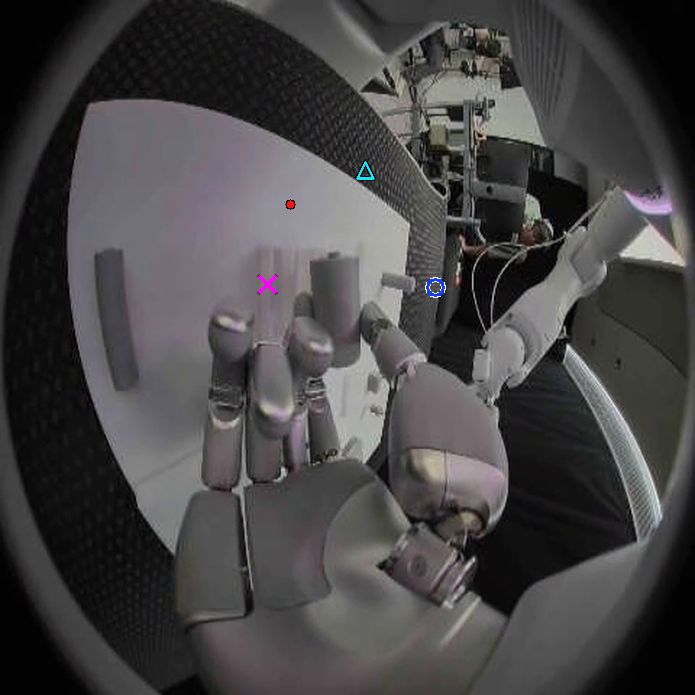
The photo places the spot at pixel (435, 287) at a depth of twenty-two inches.
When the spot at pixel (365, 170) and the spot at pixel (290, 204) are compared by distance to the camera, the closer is the spot at pixel (290, 204).
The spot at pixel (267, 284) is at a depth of five inches.
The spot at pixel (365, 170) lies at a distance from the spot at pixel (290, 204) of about five inches.
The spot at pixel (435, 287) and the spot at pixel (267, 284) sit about twenty-two inches from each other.
